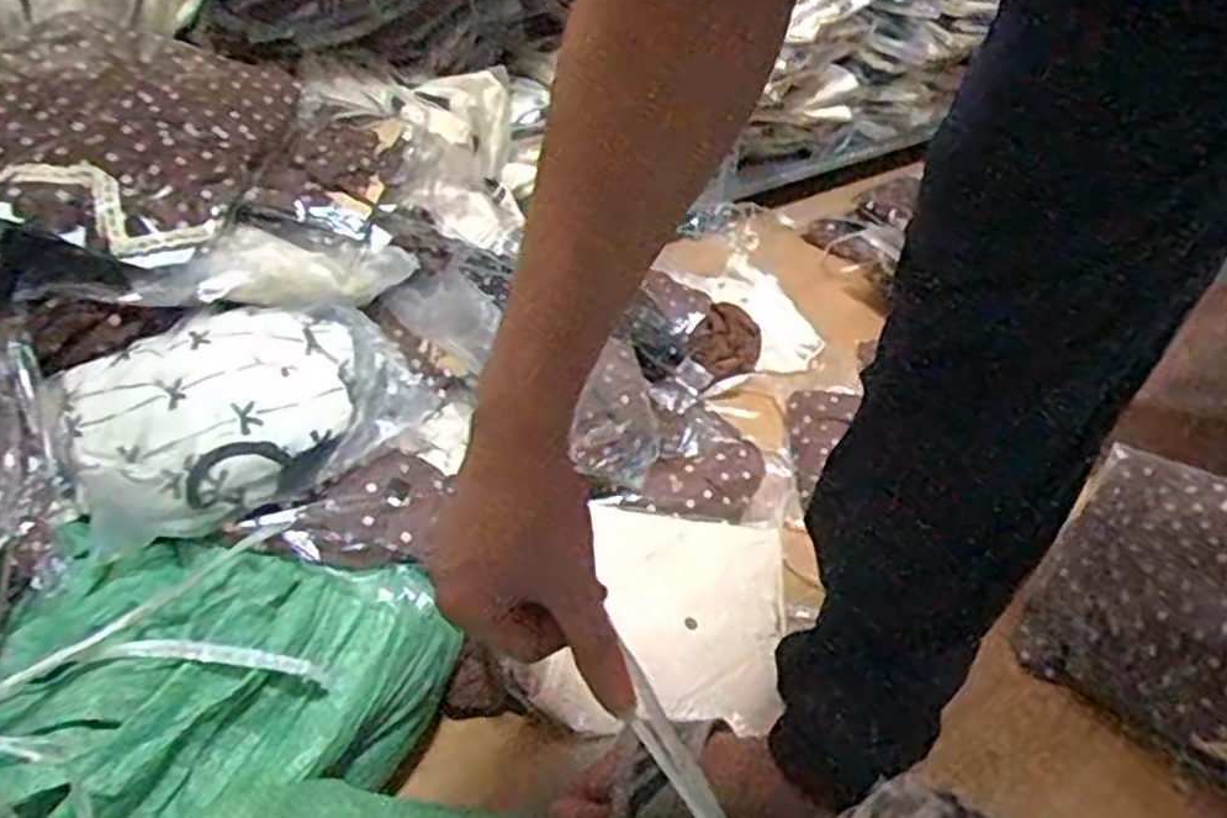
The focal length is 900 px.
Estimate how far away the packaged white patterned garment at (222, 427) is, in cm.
65.8
